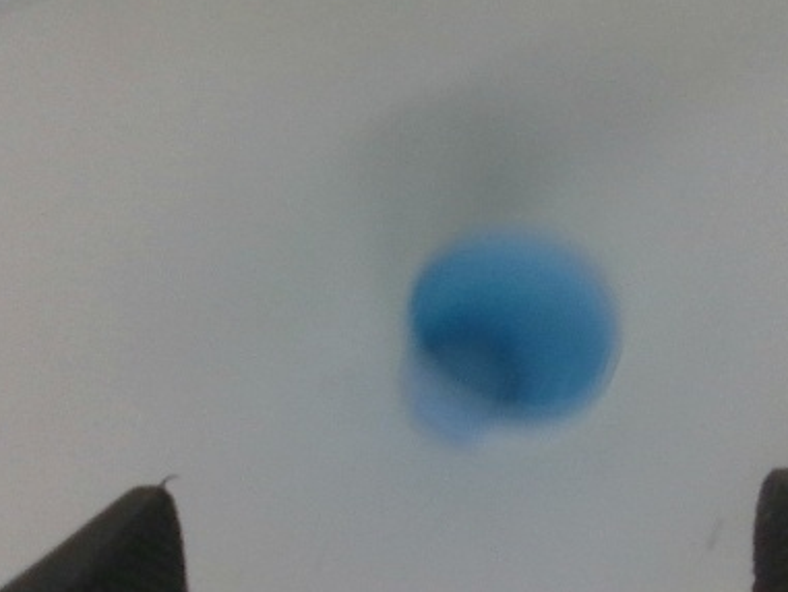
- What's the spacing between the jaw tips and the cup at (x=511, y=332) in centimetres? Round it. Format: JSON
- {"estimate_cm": 27}
